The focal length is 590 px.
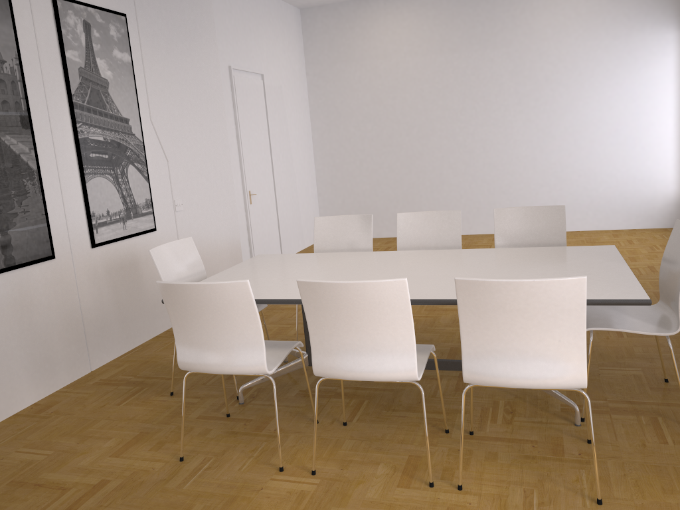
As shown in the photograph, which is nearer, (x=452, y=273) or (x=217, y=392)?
(x=452, y=273)

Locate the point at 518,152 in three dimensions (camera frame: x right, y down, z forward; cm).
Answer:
(249, -126, 820)

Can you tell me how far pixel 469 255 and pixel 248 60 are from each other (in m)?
4.62

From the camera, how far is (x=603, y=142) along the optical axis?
785 cm

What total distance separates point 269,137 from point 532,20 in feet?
12.6

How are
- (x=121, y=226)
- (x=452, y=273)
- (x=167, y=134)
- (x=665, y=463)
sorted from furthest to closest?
(x=167, y=134)
(x=121, y=226)
(x=452, y=273)
(x=665, y=463)

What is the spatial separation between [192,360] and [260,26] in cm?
577

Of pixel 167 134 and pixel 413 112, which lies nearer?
pixel 167 134

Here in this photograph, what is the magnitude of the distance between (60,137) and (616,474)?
12.7ft

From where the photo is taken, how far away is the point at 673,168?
7.65 m

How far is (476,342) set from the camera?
2.36 metres

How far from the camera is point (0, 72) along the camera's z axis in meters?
3.62

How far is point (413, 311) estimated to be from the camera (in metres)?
5.06

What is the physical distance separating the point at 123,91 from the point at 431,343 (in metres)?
3.10

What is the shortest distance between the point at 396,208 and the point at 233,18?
359cm

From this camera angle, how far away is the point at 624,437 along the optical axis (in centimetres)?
276

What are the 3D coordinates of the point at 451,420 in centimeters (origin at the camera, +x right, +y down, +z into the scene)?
(58, 93, 308)

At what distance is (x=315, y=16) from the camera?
8.74m

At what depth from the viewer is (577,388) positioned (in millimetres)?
2332

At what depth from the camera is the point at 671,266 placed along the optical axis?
9.94 feet

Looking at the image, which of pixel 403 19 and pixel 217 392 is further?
pixel 403 19

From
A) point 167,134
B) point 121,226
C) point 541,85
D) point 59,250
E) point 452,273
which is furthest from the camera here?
point 541,85

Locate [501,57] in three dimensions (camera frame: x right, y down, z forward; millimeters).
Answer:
(2210, -2531, 8046)
